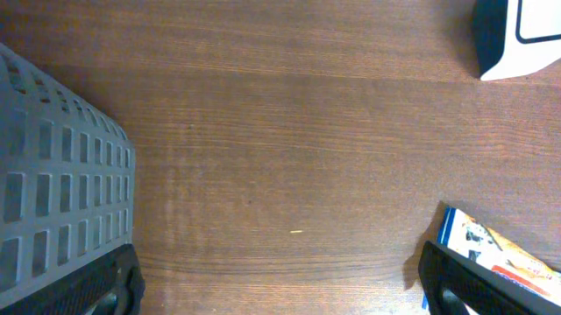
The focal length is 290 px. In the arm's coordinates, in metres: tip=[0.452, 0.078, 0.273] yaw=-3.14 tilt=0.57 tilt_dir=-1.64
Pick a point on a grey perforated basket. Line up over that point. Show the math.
Grey perforated basket: at (67, 151)
Where the gripper would land: (271, 207)
Offset right in the picture: about -0.148 m
Offset up in the picture: about 0.048 m
Picture right, in the arm's axes = (cos(yaw), sin(yaw)) = (cos(-3.14), sin(-3.14)) = (-1.000, -0.002)
Picture up, in the arm's axes = (-sin(yaw), cos(yaw)) = (0.002, -1.000)
Move = offset right * picture right + offset up * picture up = -0.148 * (-1.000, -0.002) + 0.048 * (0.002, -1.000) = (0.148, -0.048) m
Goal = tip + move = (0.452, 0.078) + (0.148, -0.048) = (0.600, 0.030) m
Distance to move = sqrt(0.148^2 + (-0.048)^2) = 0.156 m
Lined up before the move (within 0.02 m)? 0.156 >= 0.02, so no
